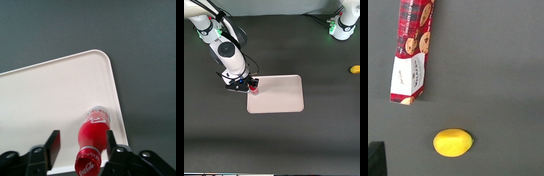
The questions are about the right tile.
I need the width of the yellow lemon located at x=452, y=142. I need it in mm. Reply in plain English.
The breadth of the yellow lemon located at x=452, y=142 is about 57 millimetres.
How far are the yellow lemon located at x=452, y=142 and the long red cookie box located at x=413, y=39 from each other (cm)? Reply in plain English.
Going straight from the yellow lemon located at x=452, y=142 to the long red cookie box located at x=413, y=39 covers 22.7 centimetres.
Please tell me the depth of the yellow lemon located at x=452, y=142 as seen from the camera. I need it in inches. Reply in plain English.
The yellow lemon located at x=452, y=142 is at a depth of 22.1 inches.
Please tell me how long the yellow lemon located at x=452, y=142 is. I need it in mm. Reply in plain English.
In the real world, the longest dimension of the yellow lemon located at x=452, y=142 is about 84 millimetres.
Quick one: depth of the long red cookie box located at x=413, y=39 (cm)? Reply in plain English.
The camera sees the long red cookie box located at x=413, y=39 at a depth of 48.7 centimetres.
